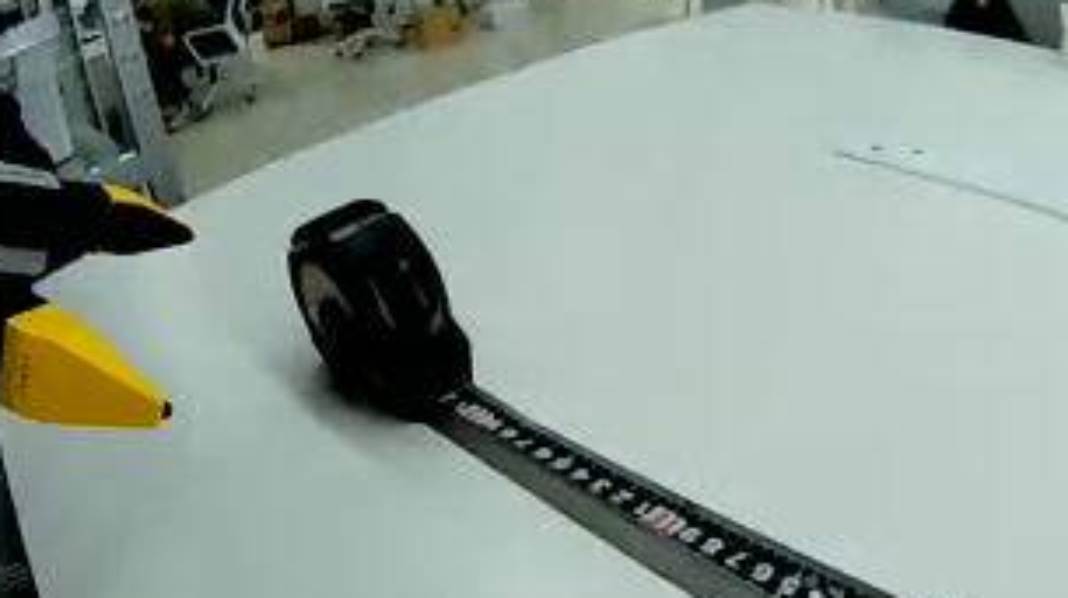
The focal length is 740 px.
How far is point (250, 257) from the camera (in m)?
0.486
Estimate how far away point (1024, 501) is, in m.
0.232
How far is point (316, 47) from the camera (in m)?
4.674
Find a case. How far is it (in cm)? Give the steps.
Location: (379, 302)
Edges: (335, 212), (422, 414)
Size in the image = sqrt((422 - 335)^2 + (414 - 212)^2) = 220 px
Actual size ≈ 9.5 cm
Depth = focal length * actual size / size in the image = 740 * 9.5 / 220 = 32.0 cm
